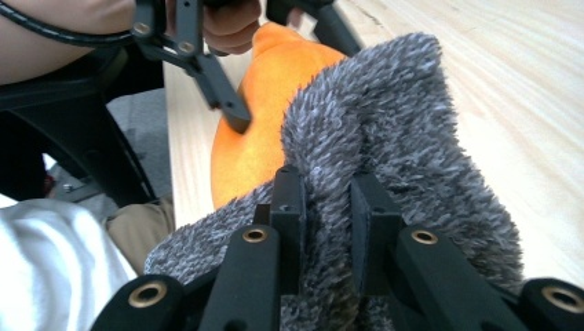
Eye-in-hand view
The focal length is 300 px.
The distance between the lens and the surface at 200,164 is 11 inches.
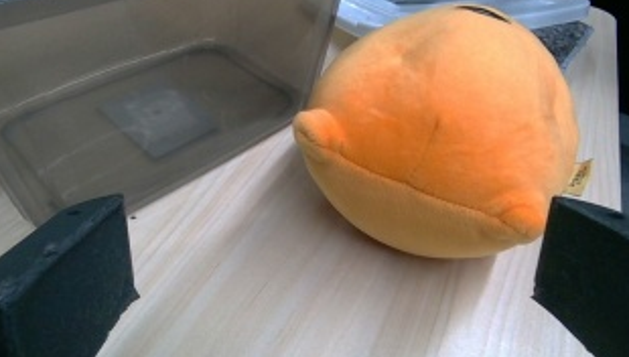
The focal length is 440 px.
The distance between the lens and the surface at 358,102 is 7 inches.
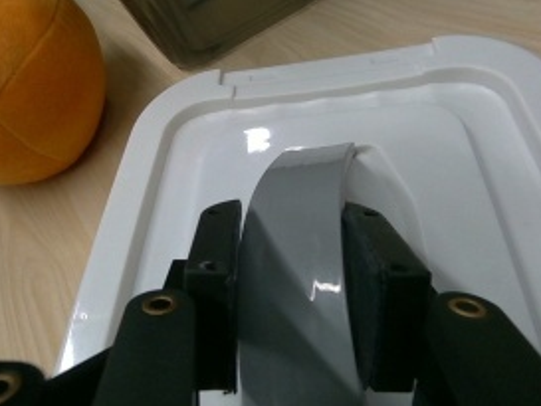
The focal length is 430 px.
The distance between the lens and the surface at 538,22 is 8 inches.
